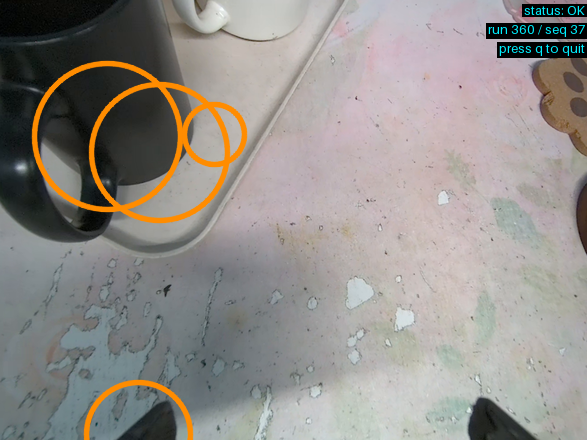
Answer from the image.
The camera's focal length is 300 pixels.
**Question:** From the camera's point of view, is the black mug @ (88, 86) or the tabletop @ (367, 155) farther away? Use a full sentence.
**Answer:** Of the two, the tabletop @ (367, 155) and the black mug @ (88, 86), the farther is the tabletop.

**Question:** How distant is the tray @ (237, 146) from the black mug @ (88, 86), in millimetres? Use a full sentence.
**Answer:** The real-world distance between the black mug @ (88, 86) and the tray @ (237, 146) is approximately 96 millimeters.

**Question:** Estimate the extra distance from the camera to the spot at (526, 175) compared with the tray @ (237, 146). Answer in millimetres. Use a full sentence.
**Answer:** From the viewpoint, the spot at (526, 175) is farther than the tray @ (237, 146) by approximately 32 millimeters.

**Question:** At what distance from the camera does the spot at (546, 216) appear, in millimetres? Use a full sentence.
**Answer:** Looking through the camera, the spot at (546, 216) is about 232 millimeters away.

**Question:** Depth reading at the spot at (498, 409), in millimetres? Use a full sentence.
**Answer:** The z-distance from the camera to the spot at (498, 409) is 78 millimeters.

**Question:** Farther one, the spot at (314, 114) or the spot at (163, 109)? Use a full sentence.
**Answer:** In terms of distance to the camera, between the spot at (314, 114) and the spot at (163, 109) the larger belongs to the spot at (314, 114).

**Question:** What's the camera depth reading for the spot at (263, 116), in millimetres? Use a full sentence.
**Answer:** The spot at (263, 116) lies at roughly 218 millimeters from the camera.

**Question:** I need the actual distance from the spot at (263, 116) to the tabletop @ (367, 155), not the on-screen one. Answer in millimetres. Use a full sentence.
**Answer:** Measured in 3D, the distance from the spot at (263, 116) to the tabletop @ (367, 155) is 80 millimeters.

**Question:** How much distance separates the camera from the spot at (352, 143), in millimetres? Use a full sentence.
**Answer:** From the viewpoint of this photo, the spot at (352, 143) is 224 millimeters away.

